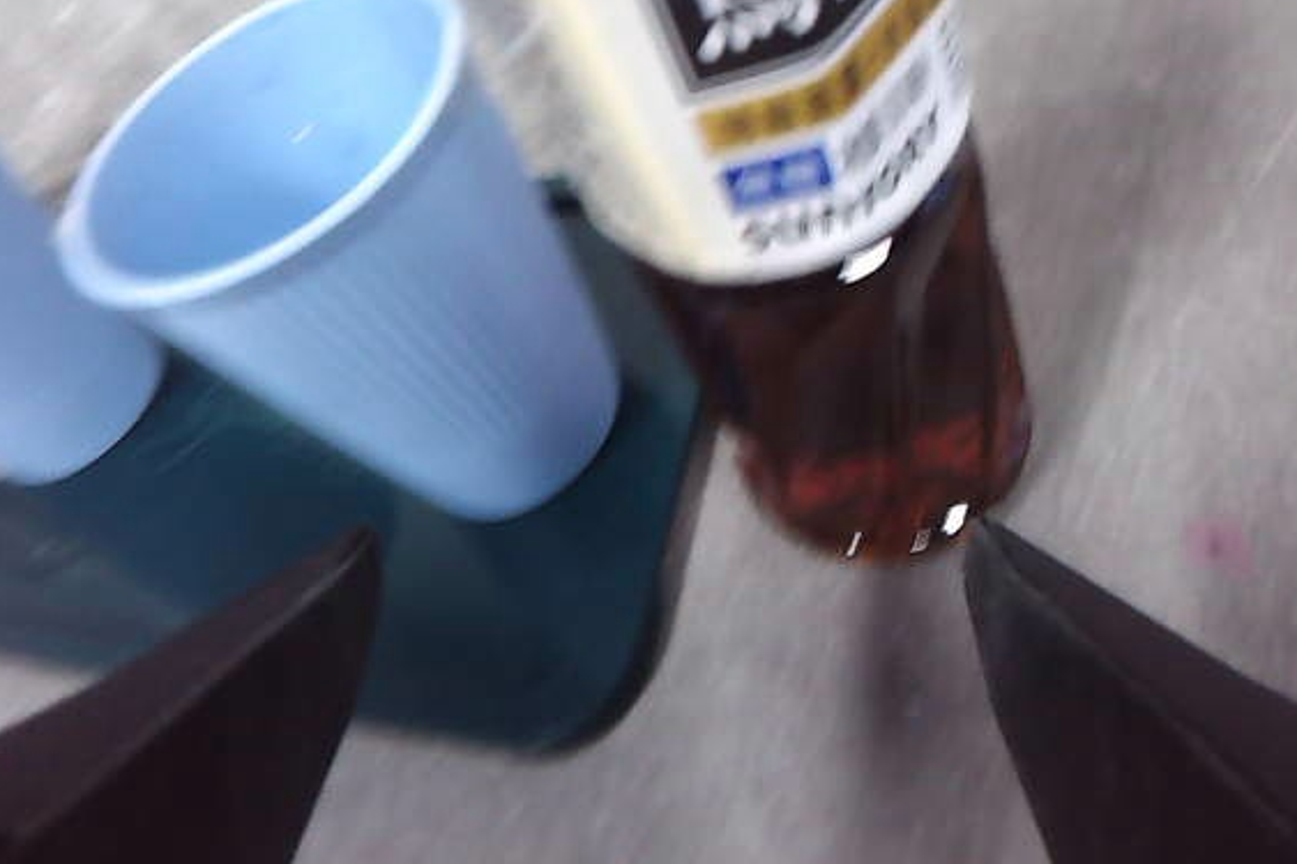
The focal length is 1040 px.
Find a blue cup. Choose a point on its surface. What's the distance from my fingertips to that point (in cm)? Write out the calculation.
Where the fingertips would meet: at (678, 557), depth ~ 12.3 cm
Blue cup: at (266, 150), depth ~ 23.3 cm
Forward = object depth - fingertip depth = 23.3 - 12.3 = 11.0 cm
Right of the fingertips ~ -9.1 cm
Down from the fingertips ~ -6.5 cm
Distance = sqrt(forward**2 + right**2 + down**2) = sqrt(11.0**2 + (-9.1)**2 + (-6.5)**2) = 15.7 cm
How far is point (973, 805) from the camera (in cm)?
18.5
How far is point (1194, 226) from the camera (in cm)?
24.0
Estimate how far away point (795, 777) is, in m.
0.198
